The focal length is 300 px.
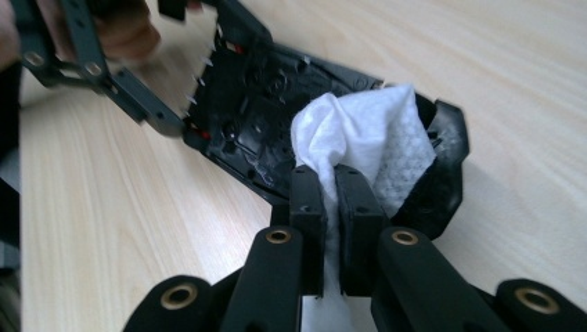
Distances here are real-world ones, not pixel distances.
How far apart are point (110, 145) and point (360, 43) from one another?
0.645 feet

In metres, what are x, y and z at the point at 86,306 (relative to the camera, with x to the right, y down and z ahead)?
(-0.112, 0.076, 0.161)

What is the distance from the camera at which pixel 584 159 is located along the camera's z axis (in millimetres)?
125

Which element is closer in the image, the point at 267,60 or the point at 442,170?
the point at 442,170

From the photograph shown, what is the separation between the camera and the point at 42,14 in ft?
0.474

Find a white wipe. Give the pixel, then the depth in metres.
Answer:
(360, 137), 0.092 metres

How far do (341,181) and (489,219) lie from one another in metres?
0.081

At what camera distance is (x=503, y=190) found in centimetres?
12.8

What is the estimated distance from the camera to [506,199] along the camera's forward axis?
0.414 feet

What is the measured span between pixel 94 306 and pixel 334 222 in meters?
0.152

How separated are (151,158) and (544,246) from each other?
216mm

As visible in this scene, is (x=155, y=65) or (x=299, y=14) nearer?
(x=299, y=14)

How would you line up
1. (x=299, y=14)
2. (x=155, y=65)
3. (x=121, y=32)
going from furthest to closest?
(x=155, y=65)
(x=299, y=14)
(x=121, y=32)

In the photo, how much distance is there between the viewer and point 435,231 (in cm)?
9.2

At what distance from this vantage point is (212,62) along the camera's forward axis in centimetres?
15.7

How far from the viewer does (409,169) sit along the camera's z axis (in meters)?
0.093

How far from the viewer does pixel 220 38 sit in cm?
16.1

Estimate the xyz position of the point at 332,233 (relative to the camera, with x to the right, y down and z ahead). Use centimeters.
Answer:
(1.1, 1.9, 8.4)
